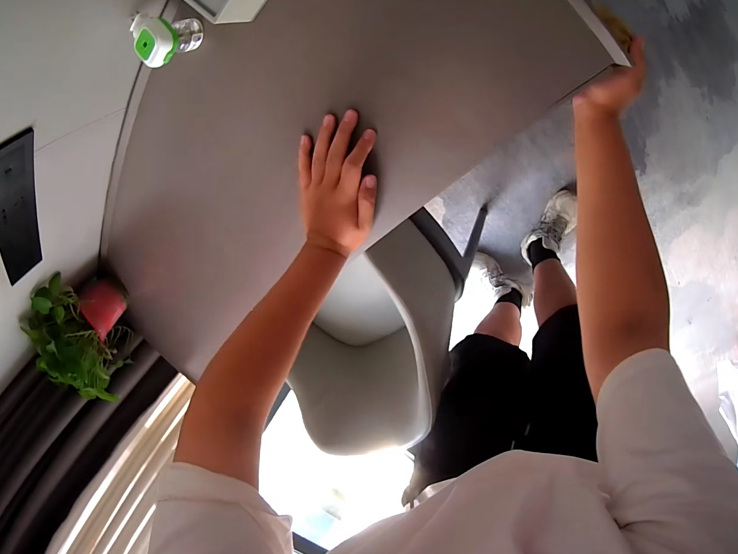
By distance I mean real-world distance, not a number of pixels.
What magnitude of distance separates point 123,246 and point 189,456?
663 mm

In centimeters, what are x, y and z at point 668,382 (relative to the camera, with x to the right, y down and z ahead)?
(24.1, 8.3, 21.6)

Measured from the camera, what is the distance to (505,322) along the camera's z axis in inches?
39.20

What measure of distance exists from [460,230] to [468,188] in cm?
14.6

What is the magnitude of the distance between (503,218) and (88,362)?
125.0 cm

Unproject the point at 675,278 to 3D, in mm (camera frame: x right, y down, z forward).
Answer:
(1118, -5, 1012)

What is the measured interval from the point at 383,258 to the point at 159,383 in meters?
0.911

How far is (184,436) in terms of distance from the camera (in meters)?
0.295

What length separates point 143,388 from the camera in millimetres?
959

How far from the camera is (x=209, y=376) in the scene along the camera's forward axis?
31.6 centimetres

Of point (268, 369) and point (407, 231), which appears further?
point (407, 231)

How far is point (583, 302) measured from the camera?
324mm

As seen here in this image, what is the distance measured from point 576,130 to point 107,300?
1.061 m

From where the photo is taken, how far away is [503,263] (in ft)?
4.131

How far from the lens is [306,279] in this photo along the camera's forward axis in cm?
41.0

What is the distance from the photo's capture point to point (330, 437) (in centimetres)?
92.0

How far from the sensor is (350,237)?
0.438 metres

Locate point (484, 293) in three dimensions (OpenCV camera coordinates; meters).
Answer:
(0.388, 0.054, 1.202)

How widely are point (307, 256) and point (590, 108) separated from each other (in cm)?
36.8
